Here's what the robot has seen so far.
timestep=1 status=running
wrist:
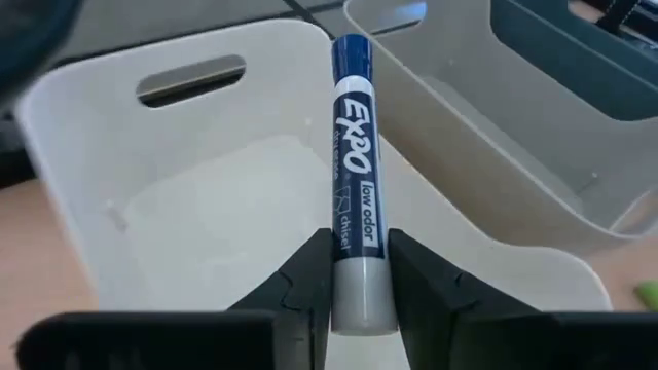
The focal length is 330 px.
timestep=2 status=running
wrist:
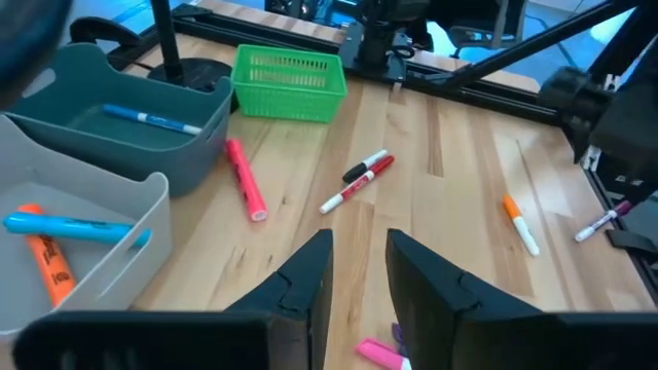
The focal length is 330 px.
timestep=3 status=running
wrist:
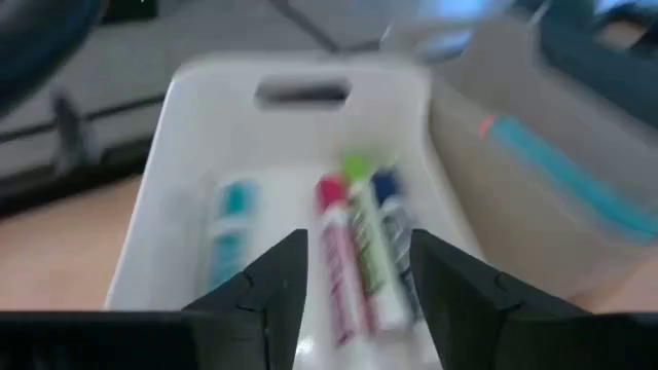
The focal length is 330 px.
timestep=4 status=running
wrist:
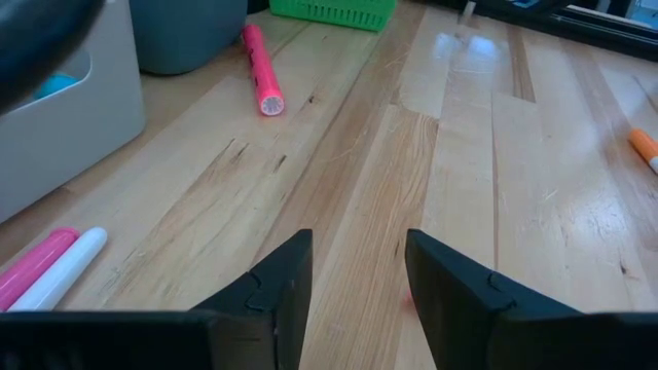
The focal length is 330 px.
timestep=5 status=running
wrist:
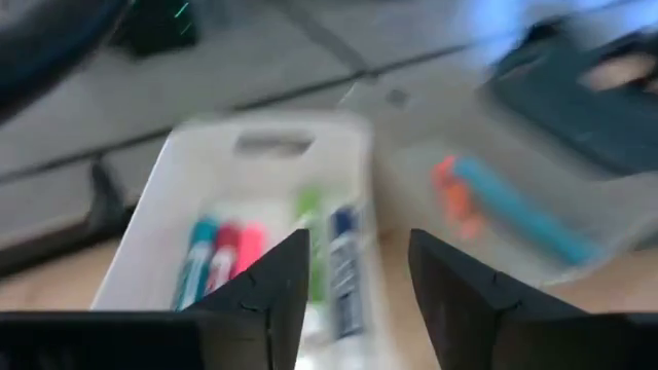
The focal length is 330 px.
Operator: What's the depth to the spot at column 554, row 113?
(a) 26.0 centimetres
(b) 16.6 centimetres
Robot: a
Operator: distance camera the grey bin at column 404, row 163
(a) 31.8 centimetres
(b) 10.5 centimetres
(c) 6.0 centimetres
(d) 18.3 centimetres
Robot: a
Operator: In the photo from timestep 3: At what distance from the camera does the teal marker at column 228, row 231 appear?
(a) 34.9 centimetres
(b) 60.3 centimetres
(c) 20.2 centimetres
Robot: c
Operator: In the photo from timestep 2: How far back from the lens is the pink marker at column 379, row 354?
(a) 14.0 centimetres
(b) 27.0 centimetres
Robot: b
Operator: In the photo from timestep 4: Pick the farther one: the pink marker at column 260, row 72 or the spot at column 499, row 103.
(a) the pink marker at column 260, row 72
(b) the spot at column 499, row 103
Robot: b
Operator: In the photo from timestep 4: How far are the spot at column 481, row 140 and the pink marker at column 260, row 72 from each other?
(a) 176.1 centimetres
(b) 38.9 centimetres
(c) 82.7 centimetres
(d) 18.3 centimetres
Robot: d
